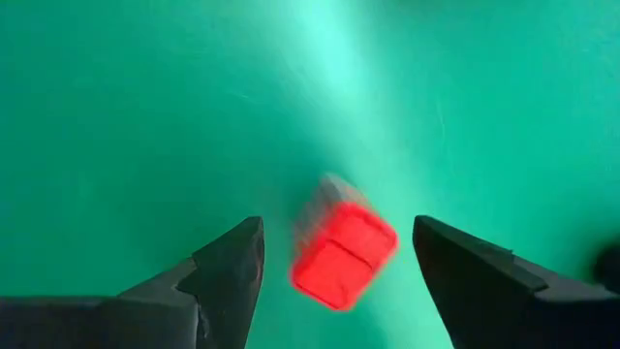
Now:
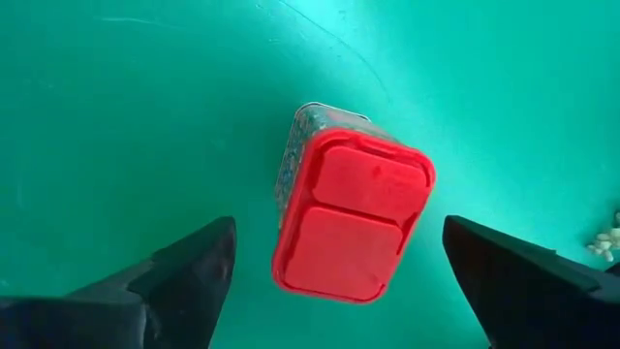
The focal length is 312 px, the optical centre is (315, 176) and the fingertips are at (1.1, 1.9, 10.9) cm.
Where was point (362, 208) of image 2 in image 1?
[354, 251]
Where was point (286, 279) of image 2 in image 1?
[300, 282]
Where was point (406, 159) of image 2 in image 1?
[382, 231]
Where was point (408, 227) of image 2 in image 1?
[375, 269]
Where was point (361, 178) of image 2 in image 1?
[357, 234]
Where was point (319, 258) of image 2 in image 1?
[321, 274]
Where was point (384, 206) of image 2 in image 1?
[365, 253]
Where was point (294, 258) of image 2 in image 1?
[309, 270]
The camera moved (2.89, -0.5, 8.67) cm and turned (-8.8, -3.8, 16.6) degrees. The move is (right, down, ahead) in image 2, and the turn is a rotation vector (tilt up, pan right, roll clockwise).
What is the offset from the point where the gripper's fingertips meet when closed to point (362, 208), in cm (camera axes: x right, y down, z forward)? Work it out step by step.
Same point in image 1: (354, 251)
Lens distortion: small
Without the rotation = (354, 251) rotated by (8.8, 3.8, -16.6) degrees = (387, 186)
Disparity in x = 387 − 362 = 25 px
Pixels from centre = 387 − 315 = 72 px
Depth = (focal length × move right − pixels from centre × move ahead) / disparity = (312 × 2.89 − 72 × 8.67) / 25 = (901.68 − 624.24) / 25 = 277.44 / 25 = 11.1 cm
Right of the camera = (x − centre x) × depth / focal length = (362 − 315) × 11.1 / 312 = 1.7 cm
Down from the camera = (y − centre y) × depth / focal length = (208 − 176) × 11.1 / 312 = 1.1 cm
Offset = (right, down, depth) − fingertips = (1.7, 1.1, 11.1) − (1.1, 1.9, 10.9) = (0.6, -0.8, 0.2) cm
Between the fingers? yes
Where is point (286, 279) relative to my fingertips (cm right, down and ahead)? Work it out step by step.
Same point in image 1: (300, 282)
Lens distortion: small
Without the rotation = (300, 282) rotated by (8.8, 3.8, -16.6) degrees = (344, 229)
Disparity in x = 344 − 286 = 58 px
Pixels from centre = 344 − 315 = 29 px
Depth = (focal length × move right − pixels from centre × move ahead) / disparity = (312 × 2.89 − 29 × 8.67) / 58 = (901.68 − 251.43) / 58 = 650.25 / 58 = 11.2 cm
Right of the camera = (x − centre x) × depth / focal length = (286 − 315) × 11.2 / 312 = -1.0 cm
Down from the camera = (y − centre y) × depth / focal length = (279 − 176) × 11.2 / 312 = 3.7 cm
Offset = (right, down, depth) − fingertips = (-1.0, 3.7, 11.2) − (1.1, 1.9, 10.9) = (-2.1, 1.8, 0.3) cm
Between the fingers? no
